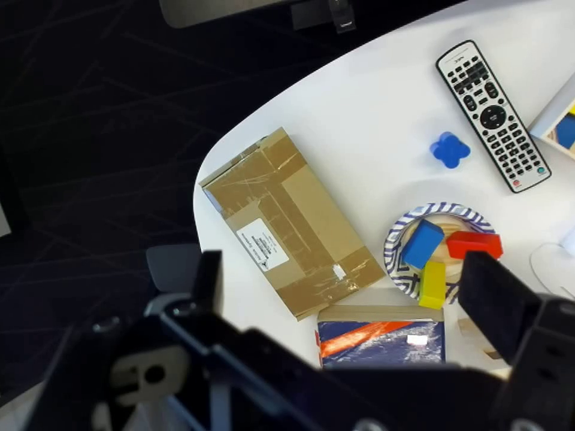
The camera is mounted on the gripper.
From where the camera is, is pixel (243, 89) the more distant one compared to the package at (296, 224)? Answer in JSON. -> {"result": true}
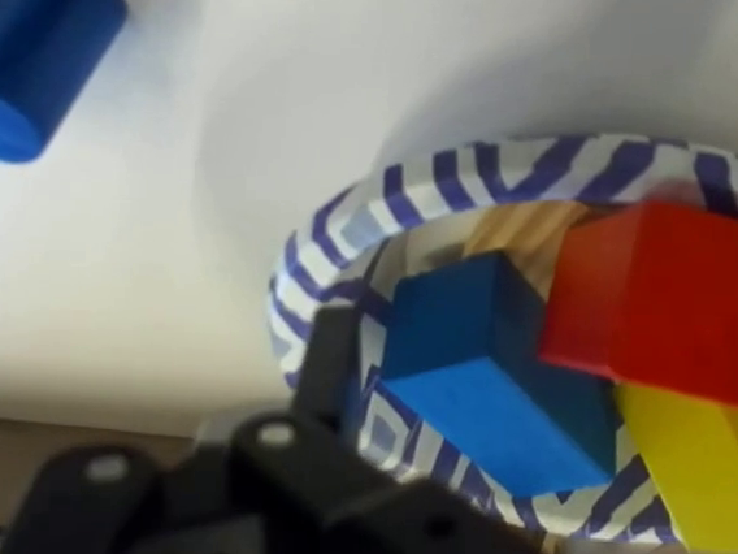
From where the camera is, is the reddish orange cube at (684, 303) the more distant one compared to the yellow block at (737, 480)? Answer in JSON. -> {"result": false}
